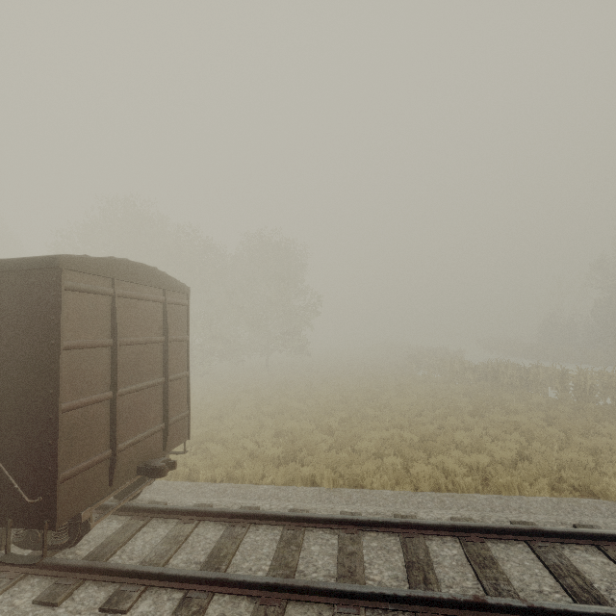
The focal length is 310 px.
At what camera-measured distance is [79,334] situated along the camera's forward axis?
4.57 metres

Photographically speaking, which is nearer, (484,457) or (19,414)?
(19,414)

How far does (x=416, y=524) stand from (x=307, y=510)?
6.82 feet

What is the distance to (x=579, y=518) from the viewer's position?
583 cm

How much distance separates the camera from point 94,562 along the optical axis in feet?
15.4

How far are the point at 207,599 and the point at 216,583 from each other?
193 mm

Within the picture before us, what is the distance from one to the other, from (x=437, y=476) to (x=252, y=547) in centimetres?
510

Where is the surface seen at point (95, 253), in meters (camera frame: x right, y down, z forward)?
(-18.51, -4.74, 26.86)

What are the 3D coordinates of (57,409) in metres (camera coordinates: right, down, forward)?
(-3.38, 1.37, 4.16)

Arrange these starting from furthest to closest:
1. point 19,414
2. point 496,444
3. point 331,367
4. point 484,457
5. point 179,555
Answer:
point 331,367 → point 496,444 → point 484,457 → point 179,555 → point 19,414

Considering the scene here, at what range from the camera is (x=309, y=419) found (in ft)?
47.4

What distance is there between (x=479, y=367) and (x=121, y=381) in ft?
76.1

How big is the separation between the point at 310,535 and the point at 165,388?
157 inches

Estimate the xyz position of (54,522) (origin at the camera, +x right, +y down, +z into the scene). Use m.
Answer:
(-3.34, 2.82, 4.06)

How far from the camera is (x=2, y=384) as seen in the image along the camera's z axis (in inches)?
170

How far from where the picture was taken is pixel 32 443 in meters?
4.18

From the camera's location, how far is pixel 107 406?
5031 millimetres

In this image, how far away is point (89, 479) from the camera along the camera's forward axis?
15.2 ft

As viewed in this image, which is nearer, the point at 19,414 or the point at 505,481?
the point at 19,414

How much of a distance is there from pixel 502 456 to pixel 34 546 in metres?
10.5

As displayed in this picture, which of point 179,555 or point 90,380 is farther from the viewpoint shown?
point 179,555

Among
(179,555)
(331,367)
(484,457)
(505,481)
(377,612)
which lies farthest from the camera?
(331,367)

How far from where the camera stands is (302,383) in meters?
22.7
